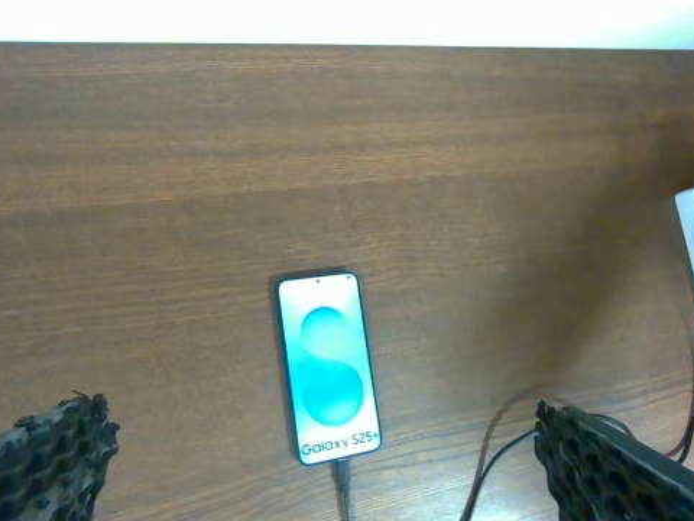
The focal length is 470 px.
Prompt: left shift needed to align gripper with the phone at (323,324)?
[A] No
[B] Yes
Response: [B]

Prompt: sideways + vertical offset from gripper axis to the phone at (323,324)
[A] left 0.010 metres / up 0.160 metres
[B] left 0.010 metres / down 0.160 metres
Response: [B]

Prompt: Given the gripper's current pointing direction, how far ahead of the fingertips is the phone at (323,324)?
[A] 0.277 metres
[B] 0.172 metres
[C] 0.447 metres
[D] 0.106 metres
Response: [A]

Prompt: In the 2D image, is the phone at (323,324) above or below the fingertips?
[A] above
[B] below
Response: [A]

